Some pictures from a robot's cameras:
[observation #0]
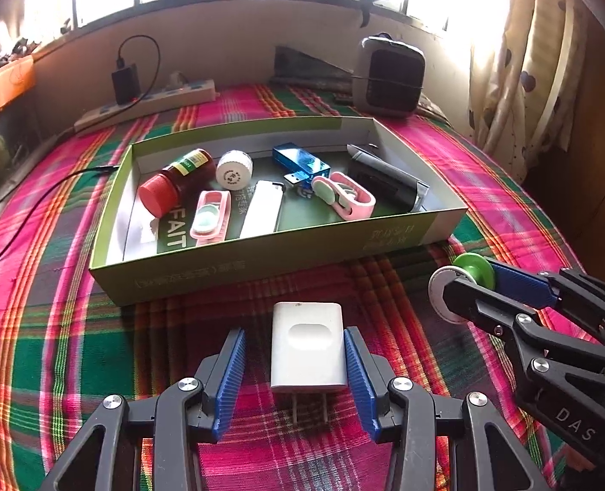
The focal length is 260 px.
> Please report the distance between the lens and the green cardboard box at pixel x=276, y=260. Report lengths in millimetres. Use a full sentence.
From where the picture was taken, the green cardboard box at pixel x=276, y=260 is about 136mm away.
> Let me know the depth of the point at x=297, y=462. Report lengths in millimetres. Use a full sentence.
From the viewpoint of this photo, the point at x=297, y=462 is 85mm away.
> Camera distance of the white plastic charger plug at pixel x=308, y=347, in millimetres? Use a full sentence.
The white plastic charger plug at pixel x=308, y=347 has a depth from the camera of 106mm.
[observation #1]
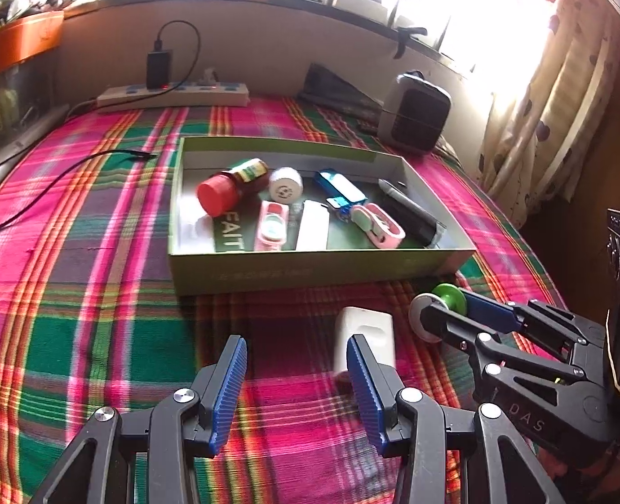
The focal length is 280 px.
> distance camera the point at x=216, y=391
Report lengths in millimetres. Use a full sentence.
The distance between the lens and the point at x=216, y=391 is 76mm.
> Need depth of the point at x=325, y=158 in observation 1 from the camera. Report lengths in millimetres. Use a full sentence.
Measured from the camera, the point at x=325, y=158 in observation 1 is 275mm away.
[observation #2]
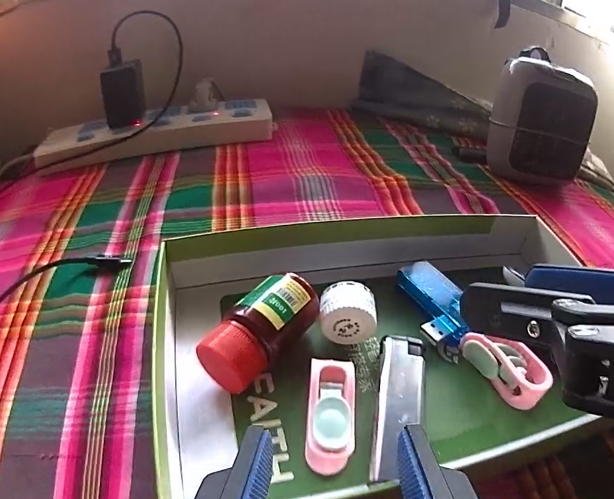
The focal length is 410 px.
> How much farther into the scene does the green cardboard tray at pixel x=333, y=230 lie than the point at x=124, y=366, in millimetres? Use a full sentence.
Seen from the camera, the green cardboard tray at pixel x=333, y=230 lies further off than the point at x=124, y=366 by about 43mm.
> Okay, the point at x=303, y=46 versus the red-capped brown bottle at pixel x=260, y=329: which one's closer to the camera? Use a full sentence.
Of the point at x=303, y=46 and the red-capped brown bottle at pixel x=260, y=329, the shallower in depth is the red-capped brown bottle at pixel x=260, y=329.
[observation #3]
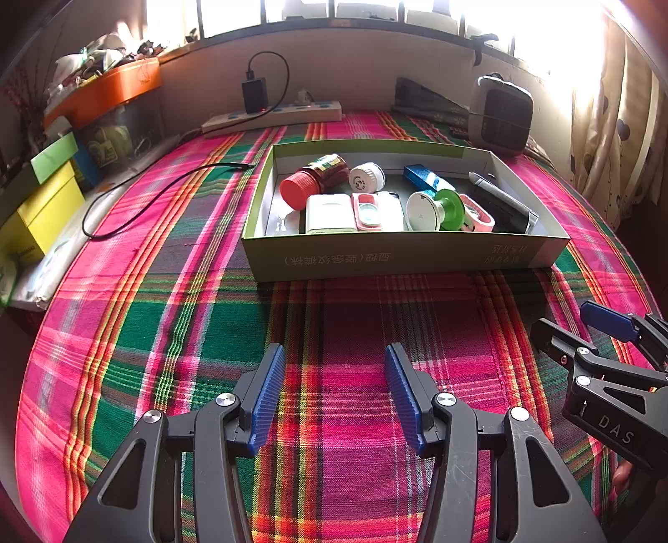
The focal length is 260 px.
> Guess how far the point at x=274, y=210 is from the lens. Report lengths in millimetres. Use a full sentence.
The camera sees the point at x=274, y=210 at a depth of 201mm.
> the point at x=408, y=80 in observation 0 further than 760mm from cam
no
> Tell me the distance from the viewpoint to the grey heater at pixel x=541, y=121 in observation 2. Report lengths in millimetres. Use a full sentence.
In camera coordinates, the grey heater at pixel x=541, y=121 in observation 2 has a depth of 337mm.
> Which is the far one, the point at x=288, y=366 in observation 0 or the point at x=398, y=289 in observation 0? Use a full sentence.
Between the point at x=398, y=289 in observation 0 and the point at x=288, y=366 in observation 0, the one that lies farther from the camera is the point at x=398, y=289 in observation 0.
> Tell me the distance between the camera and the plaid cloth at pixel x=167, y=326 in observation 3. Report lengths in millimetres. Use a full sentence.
The distance from the camera to the plaid cloth at pixel x=167, y=326 in observation 3 is 136mm.
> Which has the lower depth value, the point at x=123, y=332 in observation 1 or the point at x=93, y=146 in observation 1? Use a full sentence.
Comparing how far the point at x=123, y=332 in observation 1 and the point at x=93, y=146 in observation 1 are from the camera, the nearer is the point at x=123, y=332 in observation 1.
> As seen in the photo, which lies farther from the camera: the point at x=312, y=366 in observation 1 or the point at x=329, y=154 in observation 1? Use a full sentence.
Between the point at x=312, y=366 in observation 1 and the point at x=329, y=154 in observation 1, the object deeper in the scene is the point at x=329, y=154 in observation 1.
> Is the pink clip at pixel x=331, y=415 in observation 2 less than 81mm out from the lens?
no
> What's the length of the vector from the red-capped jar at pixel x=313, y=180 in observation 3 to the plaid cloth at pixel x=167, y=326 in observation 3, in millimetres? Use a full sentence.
distance from the red-capped jar at pixel x=313, y=180 in observation 3 to the plaid cloth at pixel x=167, y=326 in observation 3 is roughly 145mm
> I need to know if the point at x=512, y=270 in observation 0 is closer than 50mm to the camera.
no
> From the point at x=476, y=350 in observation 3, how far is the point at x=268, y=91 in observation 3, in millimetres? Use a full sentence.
The point at x=476, y=350 in observation 3 and the point at x=268, y=91 in observation 3 are 561mm apart.
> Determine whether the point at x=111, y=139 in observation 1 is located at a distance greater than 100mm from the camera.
yes
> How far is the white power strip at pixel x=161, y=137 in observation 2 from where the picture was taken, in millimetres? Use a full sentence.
The white power strip at pixel x=161, y=137 in observation 2 sits 381mm from the camera.
